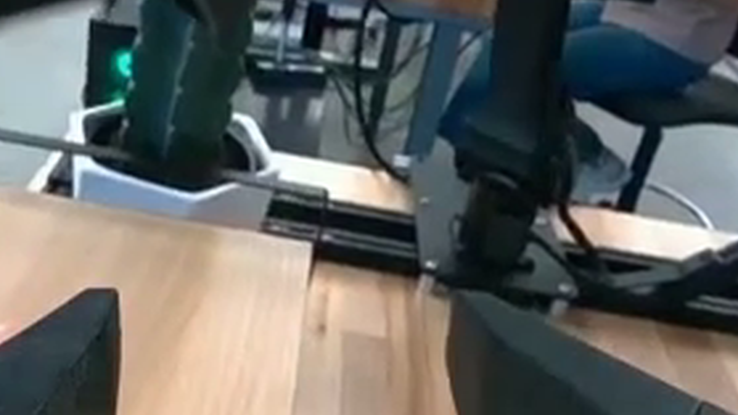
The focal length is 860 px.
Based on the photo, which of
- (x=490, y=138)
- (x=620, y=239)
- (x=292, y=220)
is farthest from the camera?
(x=620, y=239)

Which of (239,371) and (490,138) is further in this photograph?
(490,138)

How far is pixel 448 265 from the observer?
2.360 feet

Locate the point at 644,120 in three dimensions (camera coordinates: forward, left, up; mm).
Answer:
(2172, -642, 210)

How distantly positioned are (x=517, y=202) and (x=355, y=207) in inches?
5.77

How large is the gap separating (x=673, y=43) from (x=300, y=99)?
133.1cm

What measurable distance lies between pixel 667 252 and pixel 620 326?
104 mm

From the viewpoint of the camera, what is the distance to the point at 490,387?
0.10 m

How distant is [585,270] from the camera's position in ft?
2.47

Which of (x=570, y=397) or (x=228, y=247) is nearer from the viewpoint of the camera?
(x=570, y=397)

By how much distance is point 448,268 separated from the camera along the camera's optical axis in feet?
2.35

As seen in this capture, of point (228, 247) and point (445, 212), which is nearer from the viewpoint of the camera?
point (228, 247)

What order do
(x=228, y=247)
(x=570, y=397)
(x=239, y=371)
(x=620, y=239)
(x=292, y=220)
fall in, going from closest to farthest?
(x=570, y=397) < (x=239, y=371) < (x=228, y=247) < (x=292, y=220) < (x=620, y=239)

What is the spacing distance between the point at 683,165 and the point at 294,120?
1363mm

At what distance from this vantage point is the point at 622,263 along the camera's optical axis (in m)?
0.77

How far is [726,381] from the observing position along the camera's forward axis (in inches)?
27.50

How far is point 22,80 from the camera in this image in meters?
2.87

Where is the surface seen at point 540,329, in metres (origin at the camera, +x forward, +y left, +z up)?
(0.098, -0.018, -0.013)

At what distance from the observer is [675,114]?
84.90 inches

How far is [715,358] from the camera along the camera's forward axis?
720mm

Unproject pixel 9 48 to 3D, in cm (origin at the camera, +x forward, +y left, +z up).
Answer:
(309.4, 137.3, 60.9)

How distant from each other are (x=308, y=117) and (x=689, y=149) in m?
1.40

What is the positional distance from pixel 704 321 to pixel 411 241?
9.55 inches
